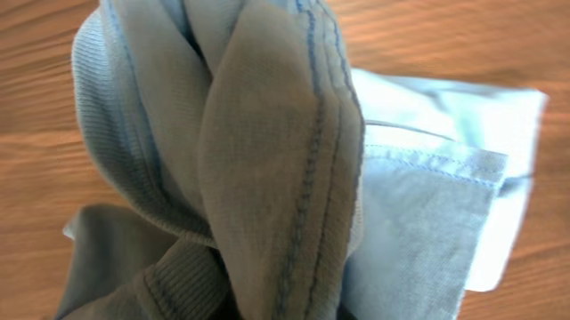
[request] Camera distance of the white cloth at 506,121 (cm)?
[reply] 22.3 cm
